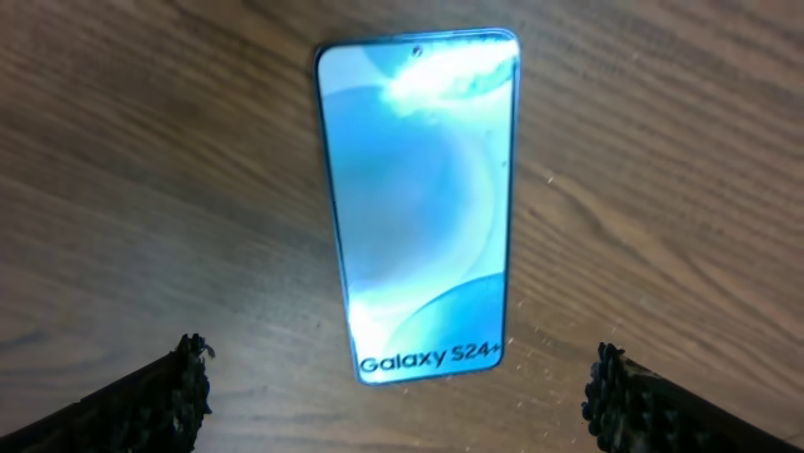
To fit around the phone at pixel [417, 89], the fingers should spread seventy-five millimetres.
